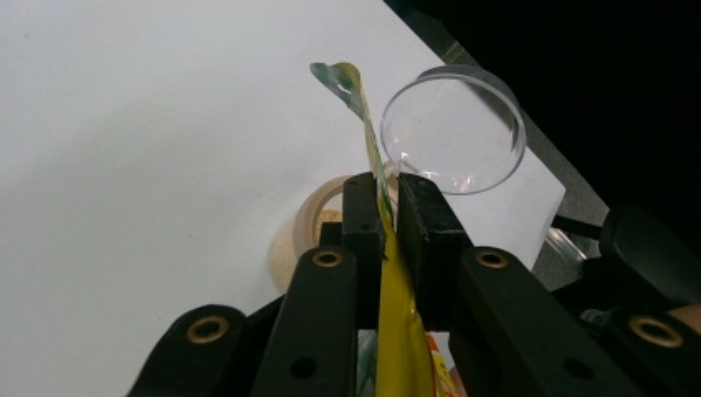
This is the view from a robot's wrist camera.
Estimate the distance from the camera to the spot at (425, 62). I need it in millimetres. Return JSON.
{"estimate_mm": 431}
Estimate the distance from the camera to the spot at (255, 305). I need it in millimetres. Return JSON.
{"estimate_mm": 271}
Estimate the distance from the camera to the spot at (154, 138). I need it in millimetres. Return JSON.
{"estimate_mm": 278}
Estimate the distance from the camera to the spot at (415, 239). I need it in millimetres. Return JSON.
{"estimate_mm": 86}
